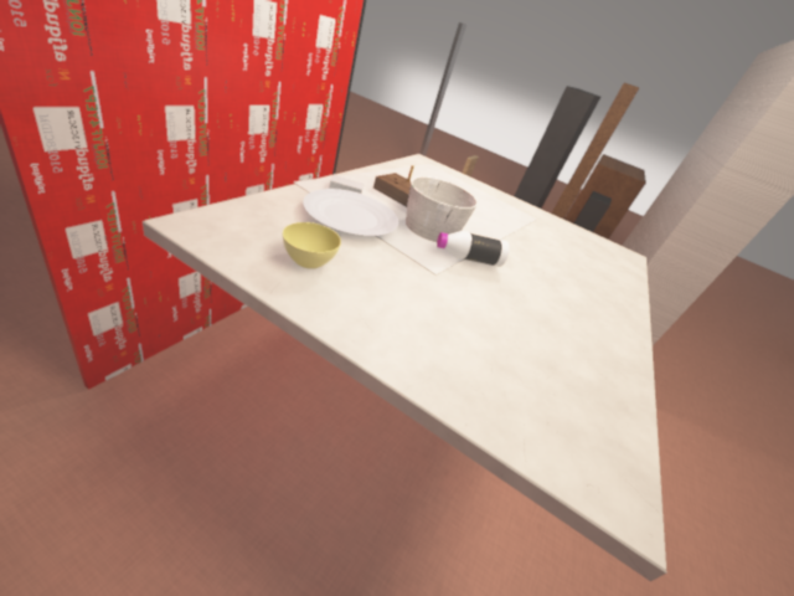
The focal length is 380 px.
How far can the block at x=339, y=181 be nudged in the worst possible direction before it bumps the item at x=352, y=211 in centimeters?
2

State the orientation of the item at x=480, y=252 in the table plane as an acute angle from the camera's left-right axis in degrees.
4

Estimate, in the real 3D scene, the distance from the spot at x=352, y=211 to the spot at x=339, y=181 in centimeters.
11

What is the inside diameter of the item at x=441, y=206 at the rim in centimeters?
14

